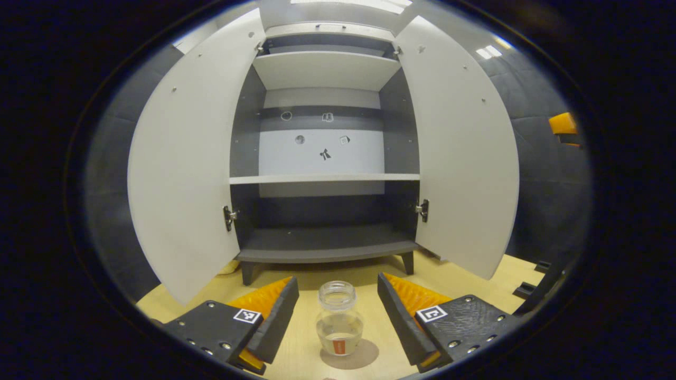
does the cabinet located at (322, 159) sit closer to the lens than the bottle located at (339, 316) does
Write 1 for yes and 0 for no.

0

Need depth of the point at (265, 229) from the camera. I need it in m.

0.573 m

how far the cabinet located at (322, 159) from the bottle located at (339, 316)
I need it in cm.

61.3 cm

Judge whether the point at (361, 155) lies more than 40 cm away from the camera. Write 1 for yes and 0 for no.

1

